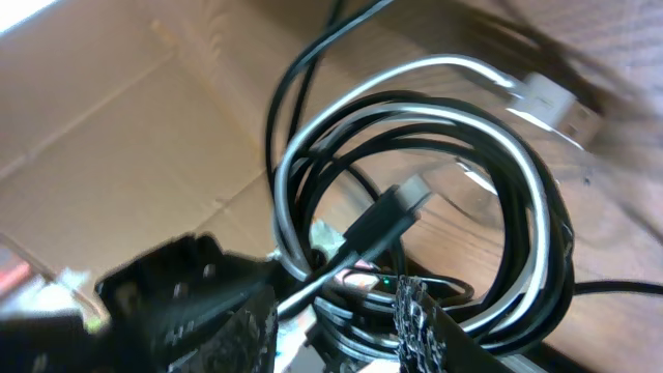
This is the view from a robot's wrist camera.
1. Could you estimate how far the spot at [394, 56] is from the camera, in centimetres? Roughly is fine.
I'd estimate 17 centimetres.
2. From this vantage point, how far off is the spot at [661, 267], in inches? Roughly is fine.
Looks like 5 inches.
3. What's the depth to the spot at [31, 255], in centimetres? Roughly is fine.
81 centimetres.
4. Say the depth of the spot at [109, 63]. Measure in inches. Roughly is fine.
The depth is 32 inches.
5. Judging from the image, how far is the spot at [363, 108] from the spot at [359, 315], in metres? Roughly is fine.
roughly 0.09 metres
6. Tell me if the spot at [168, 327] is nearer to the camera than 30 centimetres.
yes
